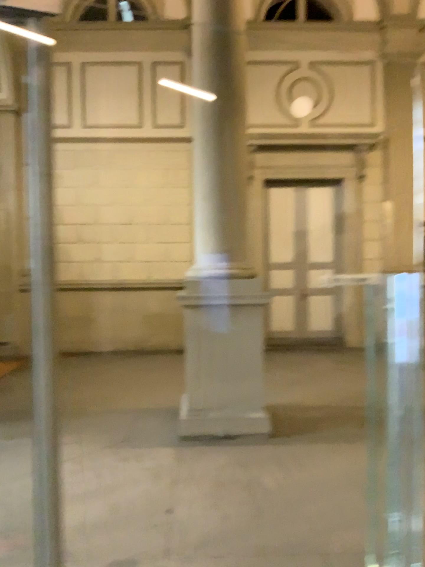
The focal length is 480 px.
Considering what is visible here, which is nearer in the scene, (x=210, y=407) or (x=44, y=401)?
(x=44, y=401)

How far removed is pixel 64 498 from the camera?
320 cm

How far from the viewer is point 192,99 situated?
4.47 metres

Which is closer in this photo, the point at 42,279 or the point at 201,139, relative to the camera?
the point at 42,279

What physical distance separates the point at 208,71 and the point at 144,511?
3719 millimetres

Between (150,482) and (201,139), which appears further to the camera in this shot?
(201,139)

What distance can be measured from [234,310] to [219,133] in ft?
5.50

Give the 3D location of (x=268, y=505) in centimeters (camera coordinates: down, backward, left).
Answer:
(146, -312, -36)

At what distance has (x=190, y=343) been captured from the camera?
14.5 ft

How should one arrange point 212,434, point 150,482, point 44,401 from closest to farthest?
1. point 44,401
2. point 150,482
3. point 212,434

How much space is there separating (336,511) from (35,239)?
2.60 meters

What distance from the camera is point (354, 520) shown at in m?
2.89

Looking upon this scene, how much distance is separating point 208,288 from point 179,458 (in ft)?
4.89

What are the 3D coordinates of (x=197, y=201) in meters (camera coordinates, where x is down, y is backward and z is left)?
(-0.76, -4.53, 0.16)

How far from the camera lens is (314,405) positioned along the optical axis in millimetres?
4926

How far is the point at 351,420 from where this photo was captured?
461cm

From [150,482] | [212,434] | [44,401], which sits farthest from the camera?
[212,434]

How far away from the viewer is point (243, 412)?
14.5 feet

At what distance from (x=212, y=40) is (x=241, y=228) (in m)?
1.75

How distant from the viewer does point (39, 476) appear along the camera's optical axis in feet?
4.63

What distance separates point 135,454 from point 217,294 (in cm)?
154

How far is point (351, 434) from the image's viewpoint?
4332 millimetres

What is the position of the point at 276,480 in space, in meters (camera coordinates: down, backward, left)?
(1.44, -3.46, -0.46)
